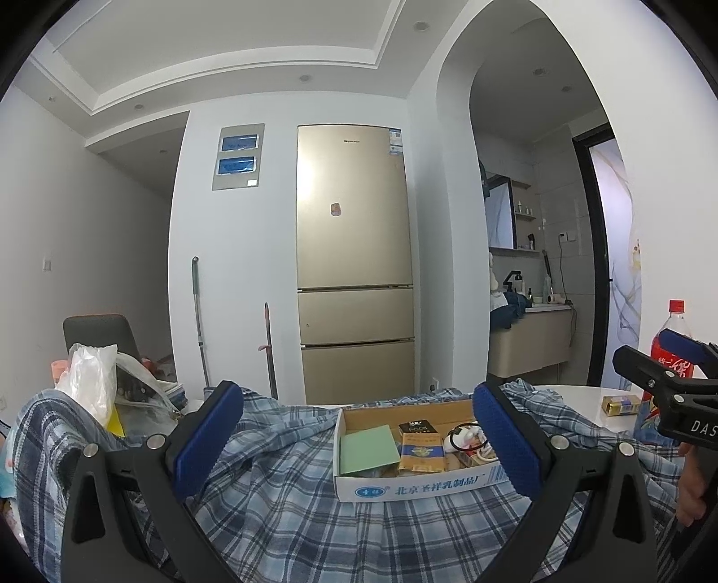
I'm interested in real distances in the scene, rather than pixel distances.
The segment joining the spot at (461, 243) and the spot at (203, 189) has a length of 1.7 m.
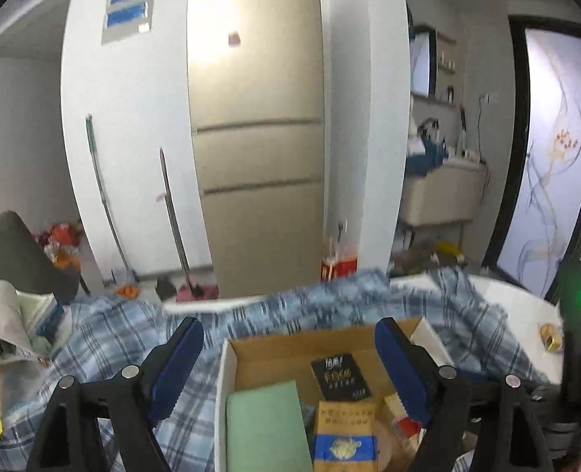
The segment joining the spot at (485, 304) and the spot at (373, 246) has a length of 1.1 m.
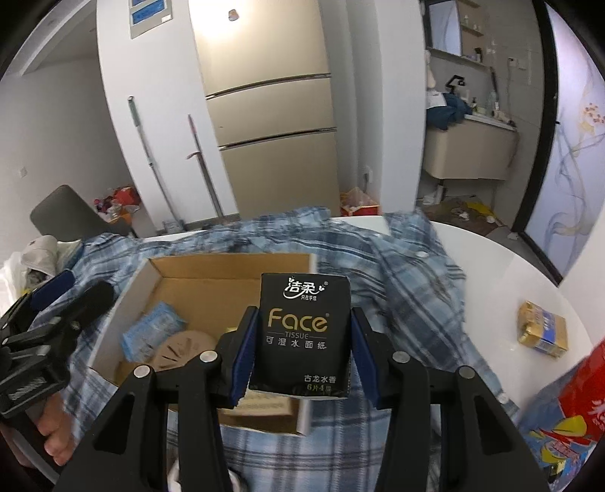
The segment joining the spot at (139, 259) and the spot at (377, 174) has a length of 1.2 m.
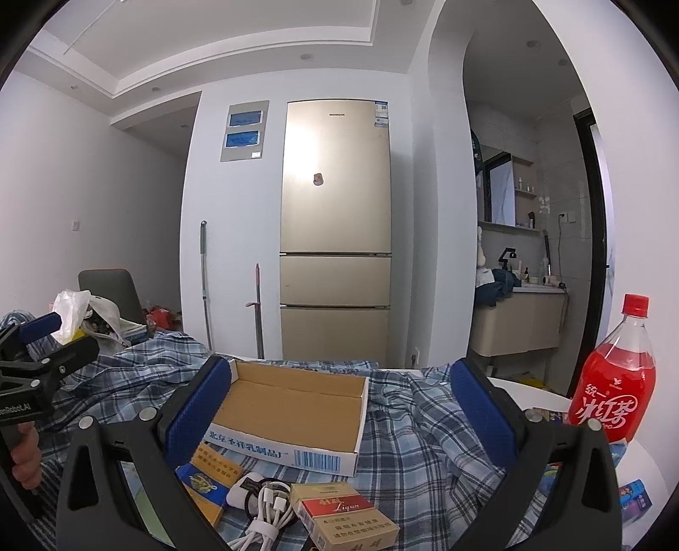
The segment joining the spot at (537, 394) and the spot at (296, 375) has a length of 0.5 m.
